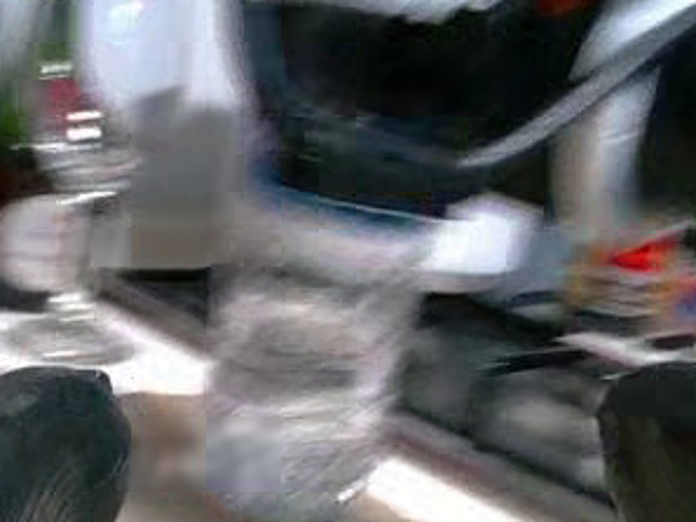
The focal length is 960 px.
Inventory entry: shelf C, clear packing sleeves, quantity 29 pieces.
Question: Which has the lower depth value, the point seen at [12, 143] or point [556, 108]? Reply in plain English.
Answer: Of the two, the point seen at [12, 143] and point [556, 108], the one nearest the camera is point [556, 108].

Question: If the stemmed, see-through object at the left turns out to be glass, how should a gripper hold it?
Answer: Gently, with light pressure

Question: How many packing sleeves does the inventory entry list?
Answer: 29 pieces

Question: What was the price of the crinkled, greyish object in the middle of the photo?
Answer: The photo doesn't show what it cost, so I can't tell.

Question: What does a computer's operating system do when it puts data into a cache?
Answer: It keeps a copy of the data somewhere quick to reach so it can be used again faster.

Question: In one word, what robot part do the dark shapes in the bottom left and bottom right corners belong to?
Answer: Gripper

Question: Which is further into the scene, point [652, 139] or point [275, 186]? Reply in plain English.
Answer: Seen from the camera, of point [652, 139] and point [275, 186] the further one is point [275, 186].

